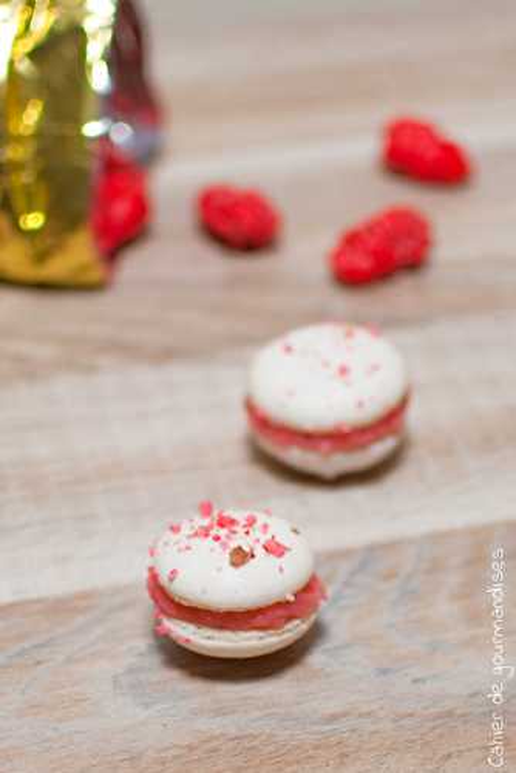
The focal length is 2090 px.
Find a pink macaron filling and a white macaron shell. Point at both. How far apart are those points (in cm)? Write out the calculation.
Pink macaron filling: pixel (240, 619), depth ≈ 47.5 cm
White macaron shell: pixel (217, 569), depth ≈ 47.2 cm
Gap in the image plane ≈ 1.3 cm
Depth gap = 47.5 - 47.2 = 0.3 cm
Total distance = √(gap in the image plane² + depth gap²) = √(1.3² + 0.3²) = 1.3 cm
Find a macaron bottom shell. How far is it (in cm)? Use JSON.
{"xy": [234, 637], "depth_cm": 47.6}
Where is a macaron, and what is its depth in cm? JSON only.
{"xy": [234, 583], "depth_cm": 47.0}
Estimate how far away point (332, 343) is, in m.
0.541
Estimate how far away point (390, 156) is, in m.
0.672
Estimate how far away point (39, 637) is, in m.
0.496
